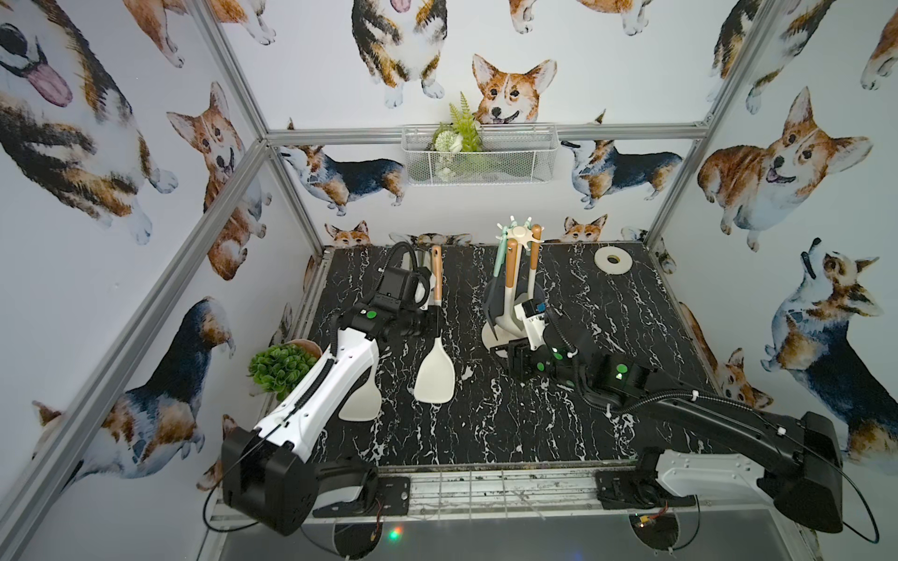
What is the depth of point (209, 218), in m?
0.720
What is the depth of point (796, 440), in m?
0.422
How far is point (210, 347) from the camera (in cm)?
73.7
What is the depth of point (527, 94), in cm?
89.0
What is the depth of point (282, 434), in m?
0.415
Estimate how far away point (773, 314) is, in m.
0.784
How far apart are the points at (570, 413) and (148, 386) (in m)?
0.851
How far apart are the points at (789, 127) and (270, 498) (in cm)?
112.4
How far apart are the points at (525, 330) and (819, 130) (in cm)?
69.8
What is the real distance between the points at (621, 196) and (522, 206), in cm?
32.0
